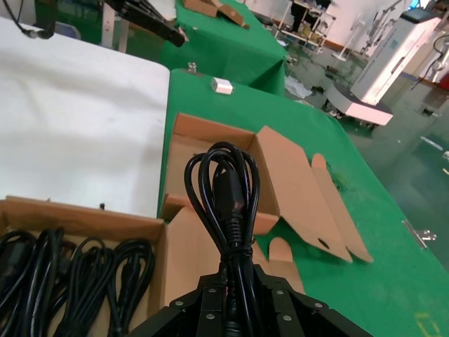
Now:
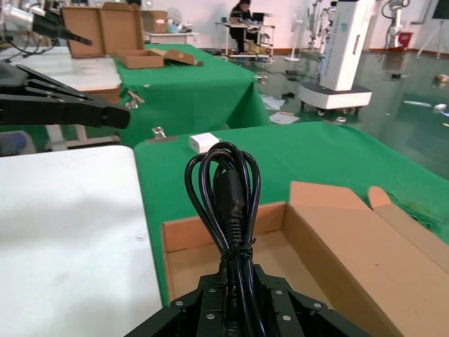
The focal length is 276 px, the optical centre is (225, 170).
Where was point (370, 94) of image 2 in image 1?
[390, 117]
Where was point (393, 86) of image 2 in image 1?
[418, 120]
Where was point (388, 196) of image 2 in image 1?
[326, 164]
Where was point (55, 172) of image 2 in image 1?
[114, 64]
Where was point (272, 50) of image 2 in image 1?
[324, 40]
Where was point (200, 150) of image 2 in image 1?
[217, 89]
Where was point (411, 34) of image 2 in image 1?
out of view
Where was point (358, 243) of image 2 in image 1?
[285, 169]
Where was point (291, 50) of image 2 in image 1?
[342, 48]
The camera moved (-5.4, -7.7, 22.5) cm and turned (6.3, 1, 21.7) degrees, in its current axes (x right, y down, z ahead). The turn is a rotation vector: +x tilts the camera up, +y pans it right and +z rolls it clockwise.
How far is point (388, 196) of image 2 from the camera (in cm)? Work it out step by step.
In image 1: (326, 164)
Lens distortion: small
Corrected for the turn = (326, 164) rotated by (-6.3, -1, -21.7) degrees = (317, 158)
Parallax in x = 317 - 388 = -71 px
Pixels from centre = 317 - 225 = 92 px
Depth = (focal length * move right - pixels from centre * move ahead) / parallax = (276 * (-5.4) - 92 * 22.5) / (-71) = (-1490.4 - 2070) / (-71) = -3560.4 / (-71) = 50.1 cm
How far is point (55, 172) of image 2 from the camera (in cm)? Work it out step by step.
In image 1: (114, 64)
Lens distortion: small
Corrected for the turn = (114, 64) rotated by (-6.3, -1, -21.7) degrees = (86, 144)
Parallax in x = 86 - 55 = 31 px
Pixels from centre = 86 - 225 = -139 px
Depth = (focal length * move right - pixels from centre * move ahead) / parallax = (276 * (-5.4) - (-139) * 22.5) / 31 = (-1490.4 - (-3127.5)) / 31 = 1637.1 / 31 = 52.8 cm
